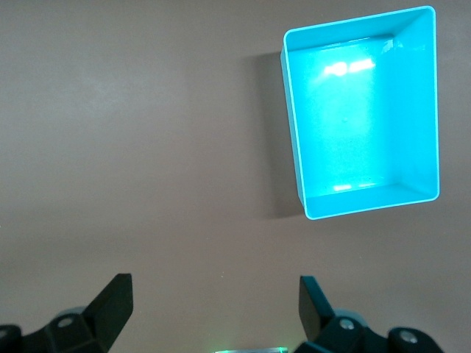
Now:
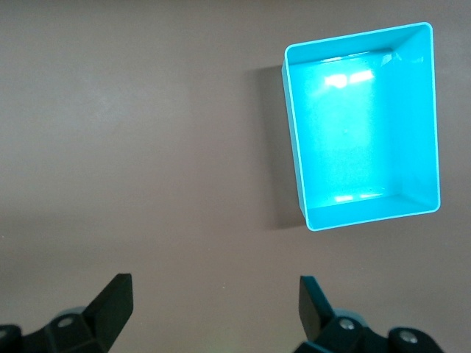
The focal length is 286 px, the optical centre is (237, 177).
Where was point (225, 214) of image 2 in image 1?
[223, 203]
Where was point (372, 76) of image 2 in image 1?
[372, 65]
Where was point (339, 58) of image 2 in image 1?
[339, 44]
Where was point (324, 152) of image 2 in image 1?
[323, 141]
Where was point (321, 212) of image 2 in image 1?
[320, 201]
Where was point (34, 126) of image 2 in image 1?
[29, 115]
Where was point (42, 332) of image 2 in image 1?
on the gripper
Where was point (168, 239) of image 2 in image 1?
[167, 228]
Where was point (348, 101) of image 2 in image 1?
[348, 89]
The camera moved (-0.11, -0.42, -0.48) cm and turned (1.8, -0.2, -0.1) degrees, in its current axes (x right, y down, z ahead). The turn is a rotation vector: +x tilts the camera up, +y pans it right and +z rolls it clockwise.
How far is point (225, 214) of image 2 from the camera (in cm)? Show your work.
Same point in image 1: (223, 203)
Lens distortion: small
Without the rotation = (223, 203) rotated by (-1.8, 0.2, 0.1) degrees = (224, 212)
Disparity in y = 212 - 214 = -2 px, too small to triangulate
Depth ≈ 61.5 cm
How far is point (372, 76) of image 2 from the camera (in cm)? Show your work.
Same point in image 1: (372, 65)
Lens distortion: small
Without the rotation = (372, 65) rotated by (-1.8, 0.2, 0.1) degrees = (372, 75)
Disparity in y = 75 - 76 = -1 px, too small to triangulate
Depth ≈ 57.2 cm
